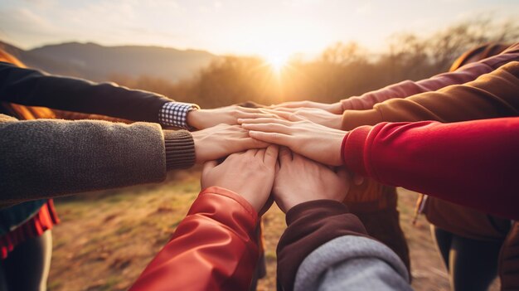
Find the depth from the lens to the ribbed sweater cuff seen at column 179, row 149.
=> 49.2 cm.
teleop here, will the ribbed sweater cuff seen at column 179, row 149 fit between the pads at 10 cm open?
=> Yes.
